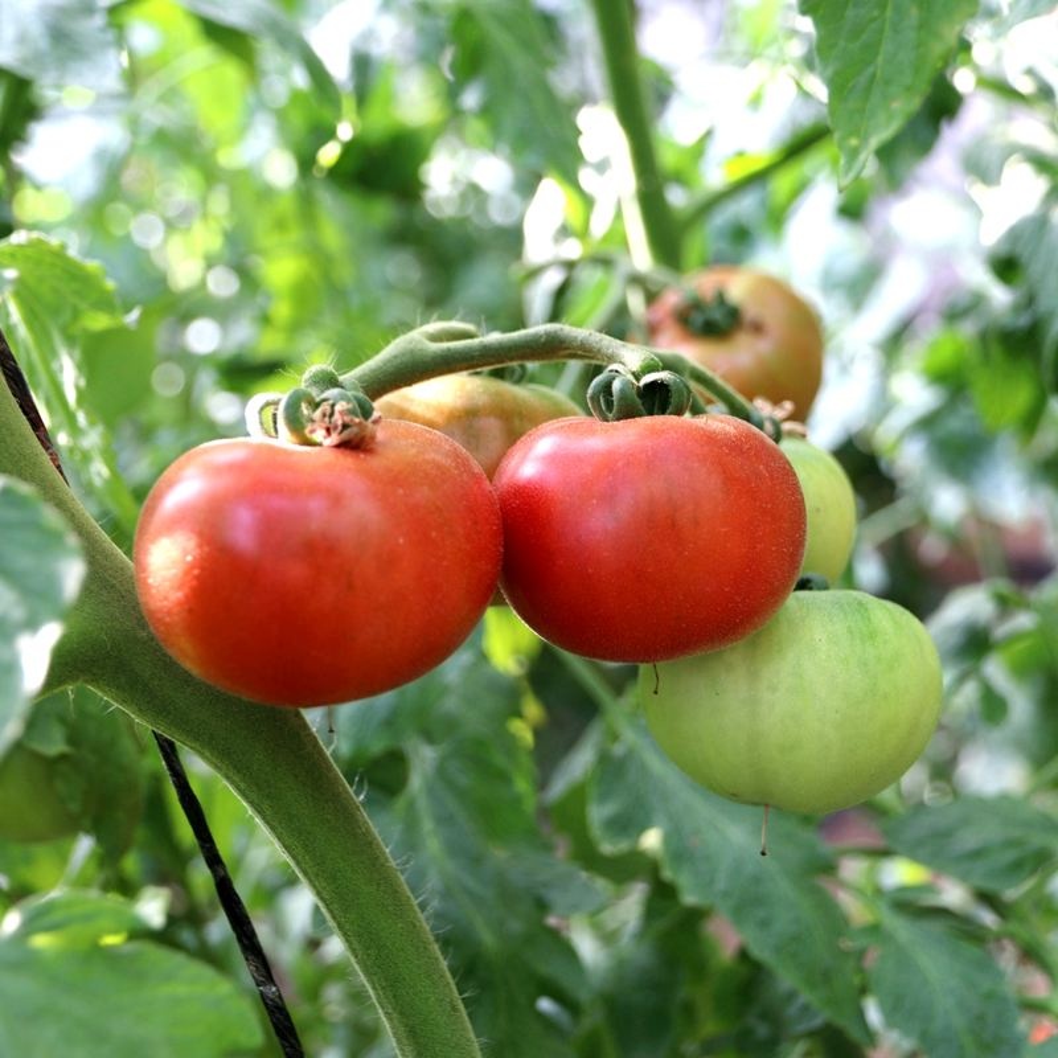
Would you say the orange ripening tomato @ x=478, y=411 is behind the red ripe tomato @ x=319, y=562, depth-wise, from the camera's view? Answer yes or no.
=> Yes.
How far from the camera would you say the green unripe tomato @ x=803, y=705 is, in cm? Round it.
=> In camera coordinates, the green unripe tomato @ x=803, y=705 has a depth of 47 cm.
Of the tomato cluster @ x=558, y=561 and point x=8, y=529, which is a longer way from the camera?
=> Of the tomato cluster @ x=558, y=561 and point x=8, y=529, the one sitting further away is the tomato cluster @ x=558, y=561.
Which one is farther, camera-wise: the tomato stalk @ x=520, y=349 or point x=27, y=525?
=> Comparing how far the tomato stalk @ x=520, y=349 and point x=27, y=525 are from the camera, the farther is the tomato stalk @ x=520, y=349.
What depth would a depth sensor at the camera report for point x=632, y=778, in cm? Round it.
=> As far as I can tell, point x=632, y=778 is 67 cm from the camera.
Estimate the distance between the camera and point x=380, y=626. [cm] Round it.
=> The distance between the lens and point x=380, y=626 is 41 cm.
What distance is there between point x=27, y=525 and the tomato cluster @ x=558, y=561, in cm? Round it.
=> The estimated distance from the tomato cluster @ x=558, y=561 to point x=27, y=525 is 12 cm.
